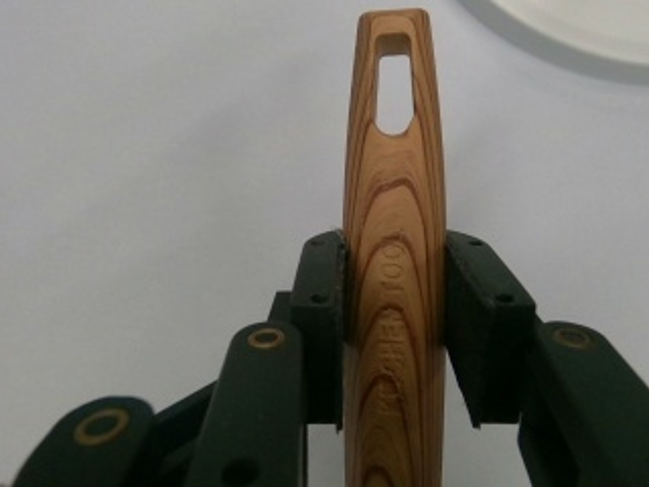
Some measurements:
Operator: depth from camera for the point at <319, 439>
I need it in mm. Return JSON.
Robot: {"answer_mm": 149}
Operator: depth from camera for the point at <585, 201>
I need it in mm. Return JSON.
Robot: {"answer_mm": 164}
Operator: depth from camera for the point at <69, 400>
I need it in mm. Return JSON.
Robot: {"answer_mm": 159}
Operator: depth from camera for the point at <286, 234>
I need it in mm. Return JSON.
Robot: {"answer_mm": 168}
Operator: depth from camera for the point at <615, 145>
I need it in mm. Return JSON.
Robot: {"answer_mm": 168}
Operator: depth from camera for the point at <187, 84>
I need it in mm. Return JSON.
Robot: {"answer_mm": 186}
